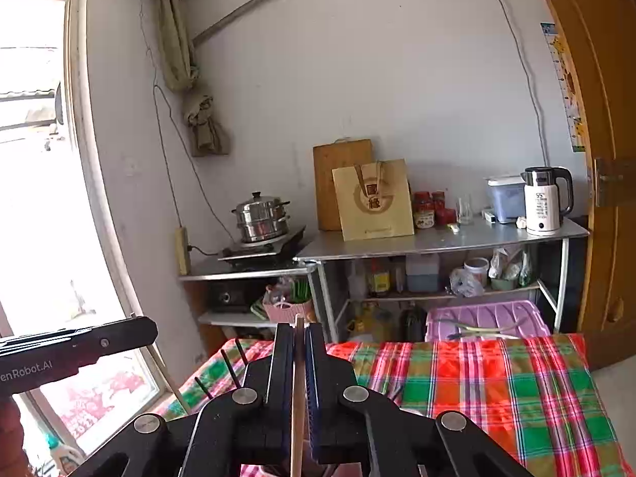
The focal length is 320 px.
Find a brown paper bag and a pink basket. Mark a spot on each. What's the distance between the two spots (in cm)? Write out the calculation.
Brown paper bag: pixel (372, 193), depth ~ 126.7 cm
Pink basket: pixel (281, 313), depth ~ 136.7 cm
Difference across the image ~ 63.9 cm
Depth difference = 136.7 - 126.7 = 10.0 cm
Straight-line distance = sqrt(difference across the image**2 + depth difference**2) = sqrt(63.9**2 + 10.0**2) = 64.7 cm
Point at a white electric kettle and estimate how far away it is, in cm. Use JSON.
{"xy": [542, 203], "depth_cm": 84.4}
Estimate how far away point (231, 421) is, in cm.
6.6
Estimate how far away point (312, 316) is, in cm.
133.8
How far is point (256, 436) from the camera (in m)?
0.065
